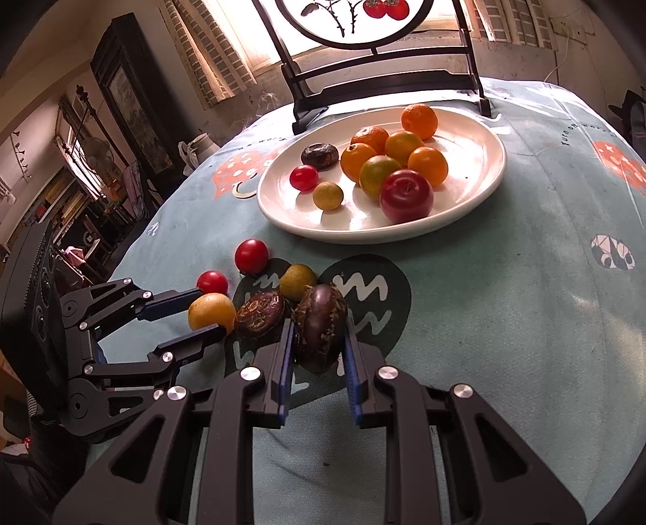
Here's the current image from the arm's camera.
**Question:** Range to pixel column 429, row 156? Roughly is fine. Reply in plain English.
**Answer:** I'd estimate 0.18 m.

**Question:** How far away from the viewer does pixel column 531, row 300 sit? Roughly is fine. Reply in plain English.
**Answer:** 0.11 m from the camera.

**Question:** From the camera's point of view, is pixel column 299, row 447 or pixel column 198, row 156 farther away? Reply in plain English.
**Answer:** Pixel column 198, row 156 sits farther back.

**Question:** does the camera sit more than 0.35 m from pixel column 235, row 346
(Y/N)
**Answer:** N.

